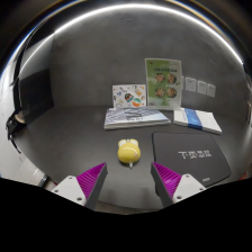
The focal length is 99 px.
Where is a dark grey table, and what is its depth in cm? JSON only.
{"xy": [79, 141], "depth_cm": 34.1}
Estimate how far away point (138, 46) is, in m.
0.477
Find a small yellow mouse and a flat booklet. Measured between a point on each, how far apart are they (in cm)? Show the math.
Small yellow mouse: at (130, 149), depth ≈ 24.9 cm
Flat booklet: at (135, 117), depth ≈ 48.0 cm
Gap across the image ≈ 10.6 cm
Depth gap = 48.0 - 24.9 = 23.1 cm
Total distance = √(gap across the image² + depth gap²) = √(10.6² + 23.1²) = 25.4 cm
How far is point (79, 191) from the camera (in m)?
0.068
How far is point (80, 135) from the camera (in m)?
0.374
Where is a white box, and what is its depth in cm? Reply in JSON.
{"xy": [198, 119], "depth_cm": 42.7}
